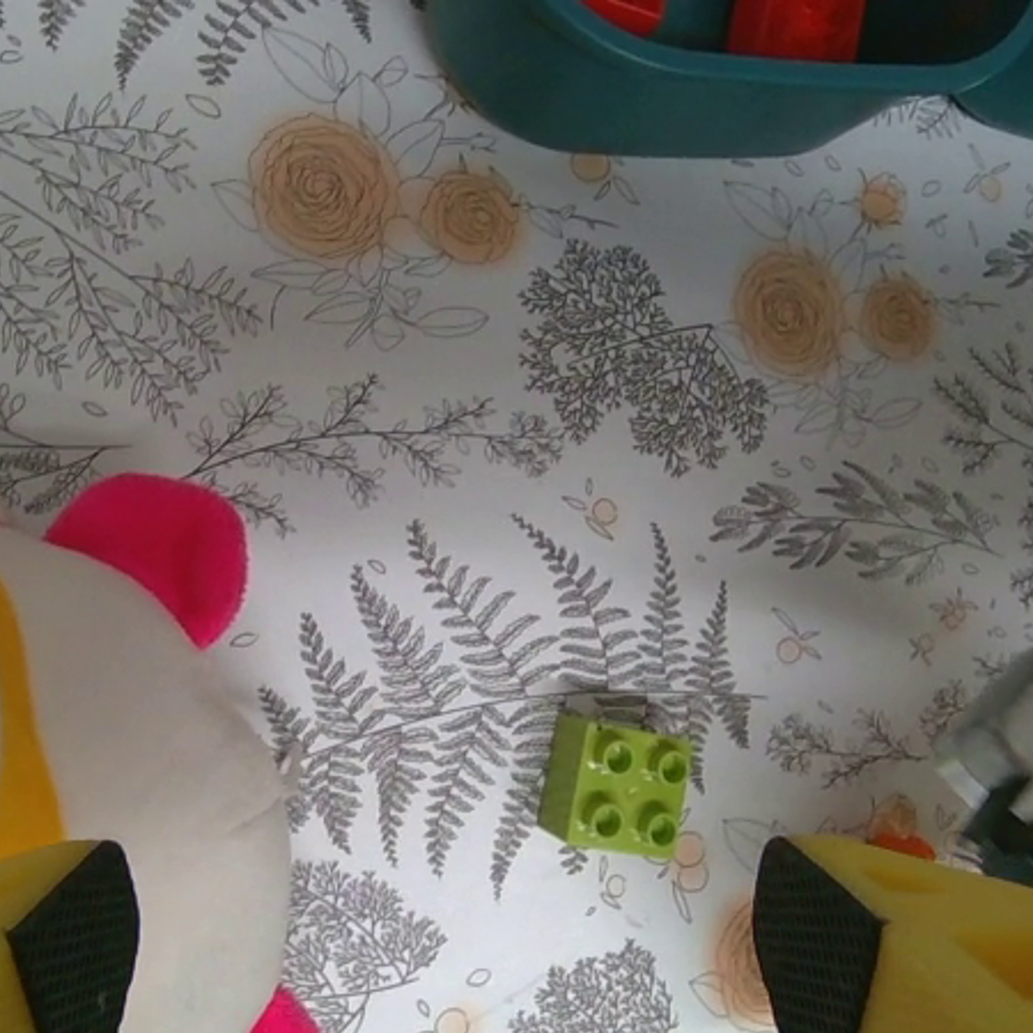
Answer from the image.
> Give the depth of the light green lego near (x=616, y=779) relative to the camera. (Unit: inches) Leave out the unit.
9
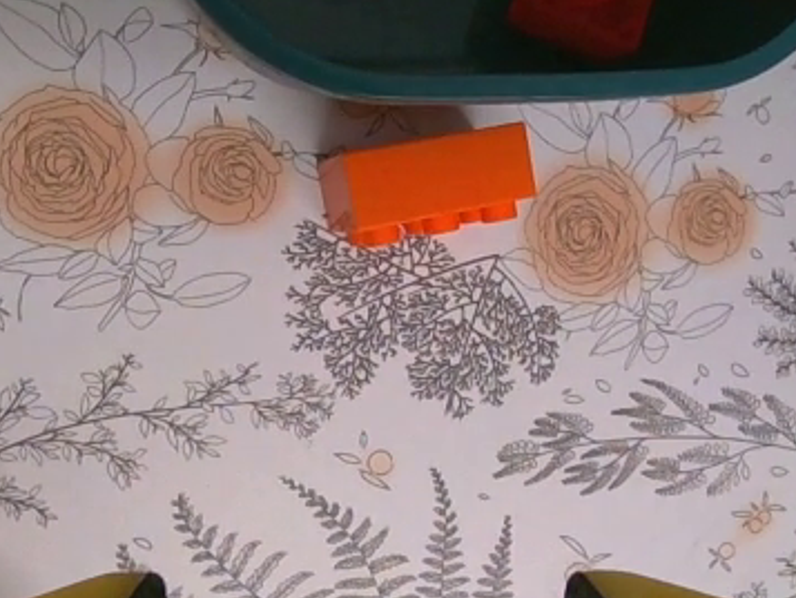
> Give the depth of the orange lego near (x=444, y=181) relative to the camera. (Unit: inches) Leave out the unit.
8
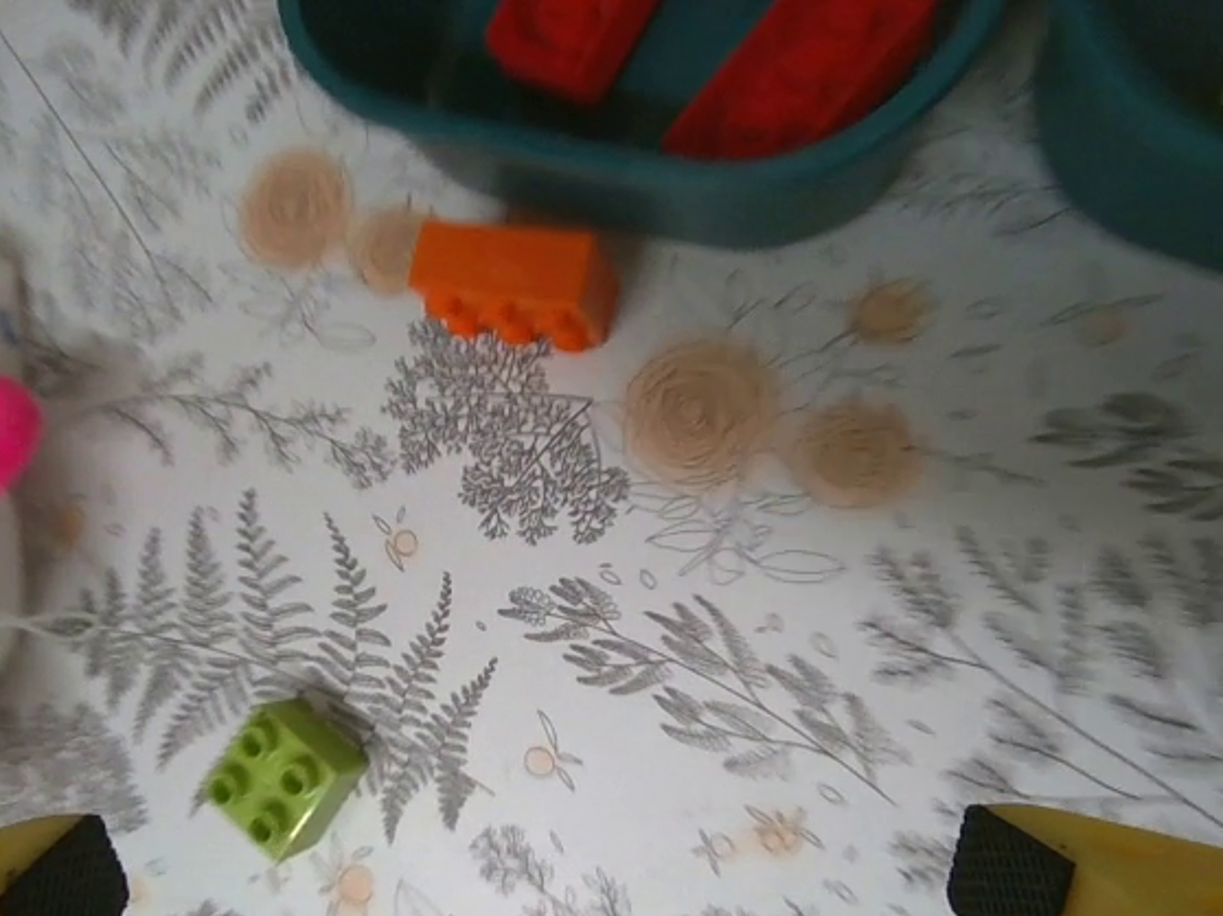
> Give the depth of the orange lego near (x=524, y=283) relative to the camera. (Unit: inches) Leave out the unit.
8
